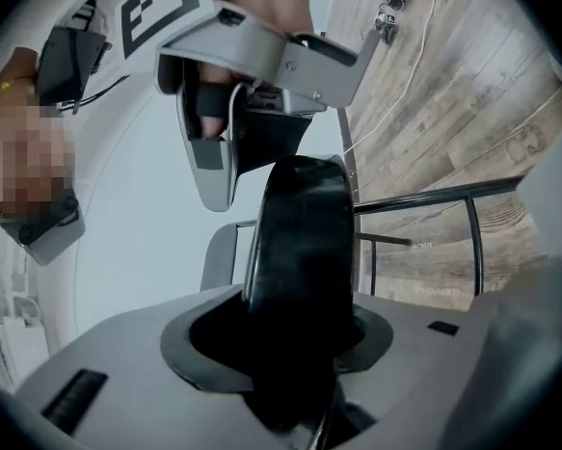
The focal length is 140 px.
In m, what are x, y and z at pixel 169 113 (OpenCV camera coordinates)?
(-1.007, -0.998, 0.889)

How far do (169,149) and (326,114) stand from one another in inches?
49.79

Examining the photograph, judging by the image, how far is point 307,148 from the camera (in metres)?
0.912

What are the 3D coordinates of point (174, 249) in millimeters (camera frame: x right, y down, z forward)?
(-572, 138, 680)

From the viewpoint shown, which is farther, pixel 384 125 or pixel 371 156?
pixel 371 156

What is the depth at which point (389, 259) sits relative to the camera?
519mm

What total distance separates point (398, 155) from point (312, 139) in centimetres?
61.8

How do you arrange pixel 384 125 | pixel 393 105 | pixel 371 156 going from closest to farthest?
pixel 393 105 < pixel 384 125 < pixel 371 156

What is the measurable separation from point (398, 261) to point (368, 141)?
2.225 ft

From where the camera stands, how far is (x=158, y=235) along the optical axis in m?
0.681

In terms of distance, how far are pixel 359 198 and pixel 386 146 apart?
33.9 centimetres

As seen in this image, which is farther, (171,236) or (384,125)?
(171,236)

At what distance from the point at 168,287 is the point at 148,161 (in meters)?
0.885

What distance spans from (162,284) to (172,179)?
2.068 feet

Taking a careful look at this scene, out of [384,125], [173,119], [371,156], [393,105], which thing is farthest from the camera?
[173,119]

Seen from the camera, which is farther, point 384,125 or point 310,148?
point 310,148

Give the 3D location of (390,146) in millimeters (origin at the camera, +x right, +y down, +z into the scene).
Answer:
(513, -353, 530)

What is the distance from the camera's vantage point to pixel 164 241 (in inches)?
26.73

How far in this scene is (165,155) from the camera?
79.0cm

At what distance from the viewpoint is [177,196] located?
2.422 ft

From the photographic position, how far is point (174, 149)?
806 mm

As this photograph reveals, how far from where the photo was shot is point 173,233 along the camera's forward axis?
2.279ft

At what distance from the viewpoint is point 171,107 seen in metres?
0.908
